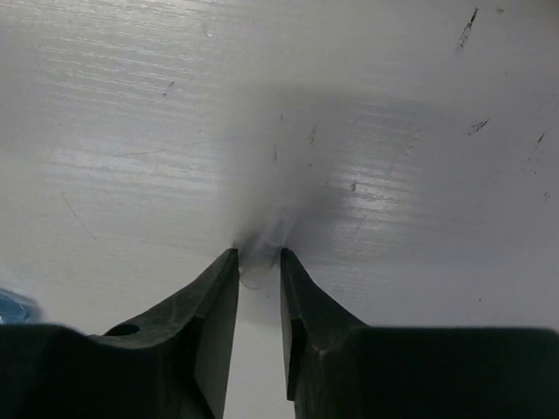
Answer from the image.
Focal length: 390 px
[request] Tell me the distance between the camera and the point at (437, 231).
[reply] 14.0 cm.
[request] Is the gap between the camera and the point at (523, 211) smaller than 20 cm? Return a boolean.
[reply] True
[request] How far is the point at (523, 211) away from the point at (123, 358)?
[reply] 13.4 cm.
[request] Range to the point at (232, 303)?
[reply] 14.2 cm.
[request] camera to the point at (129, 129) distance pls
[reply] 12.5 cm.
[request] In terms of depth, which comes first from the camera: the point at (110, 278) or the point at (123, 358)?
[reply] The point at (123, 358).
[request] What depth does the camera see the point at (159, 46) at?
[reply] 11.2 cm.
